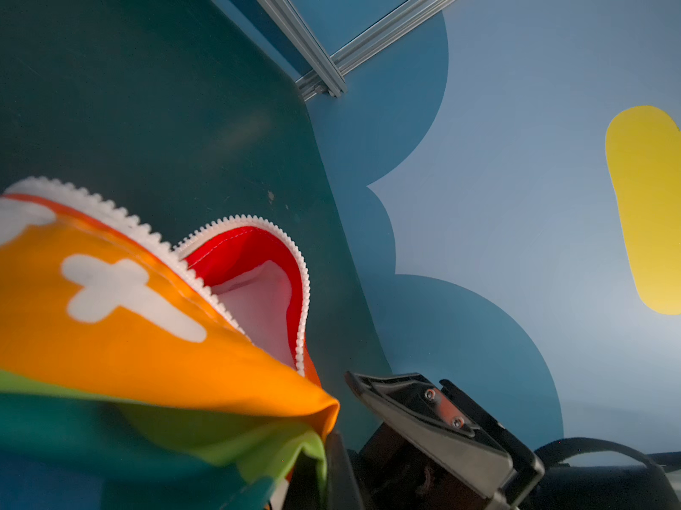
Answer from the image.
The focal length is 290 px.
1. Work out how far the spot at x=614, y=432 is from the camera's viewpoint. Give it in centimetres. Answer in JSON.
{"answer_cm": 59.9}
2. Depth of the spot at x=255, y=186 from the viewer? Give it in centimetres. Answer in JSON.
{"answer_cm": 38.4}
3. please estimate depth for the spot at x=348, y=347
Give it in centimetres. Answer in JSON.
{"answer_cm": 51.6}
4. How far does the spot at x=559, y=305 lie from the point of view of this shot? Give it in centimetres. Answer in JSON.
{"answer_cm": 61.0}
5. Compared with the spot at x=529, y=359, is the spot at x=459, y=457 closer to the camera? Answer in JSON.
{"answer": true}
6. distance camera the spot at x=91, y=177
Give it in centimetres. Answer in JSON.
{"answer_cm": 19.3}
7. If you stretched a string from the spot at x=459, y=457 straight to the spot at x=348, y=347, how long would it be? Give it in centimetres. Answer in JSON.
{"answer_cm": 39.3}
